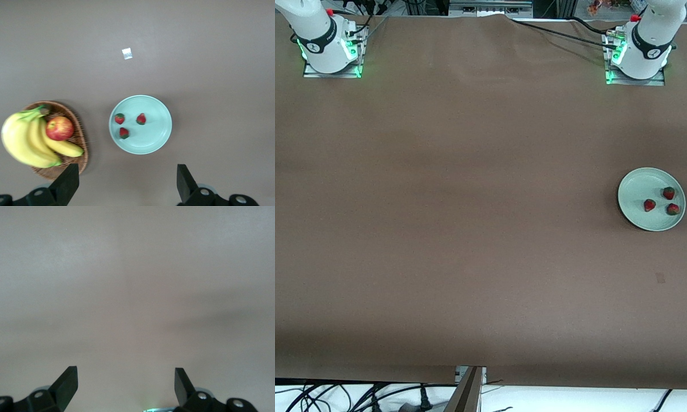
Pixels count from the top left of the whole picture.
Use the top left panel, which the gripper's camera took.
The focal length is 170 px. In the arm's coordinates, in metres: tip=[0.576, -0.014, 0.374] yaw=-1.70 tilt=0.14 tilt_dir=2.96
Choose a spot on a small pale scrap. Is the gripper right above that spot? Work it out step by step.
Small pale scrap: at (127, 53)
Going straight down, the gripper lands at: (136, 98)
Error right in the image ≈ -0.026 m
Error up in the image ≈ 0.137 m
Image right, in the arm's axes = (cos(yaw), sin(yaw)) = (cos(-1.70), sin(-1.70)) = (-0.129, -0.992)
Image up, in the arm's axes = (-sin(yaw), cos(yaw)) = (0.992, -0.129)
Move = error right * image right + error up * image up = -0.026 * (-0.129, -0.992) + 0.137 * (0.992, -0.129) = (0.139, 0.008) m
Target = tip + move = (0.576, -0.014) + (0.139, 0.008) = (0.715, -0.006) m
Length of the move = sqrt(0.139^2 + 0.008^2) = 0.139 m
Lined up (within 0.02 m)? 0.139 >= 0.02, so no
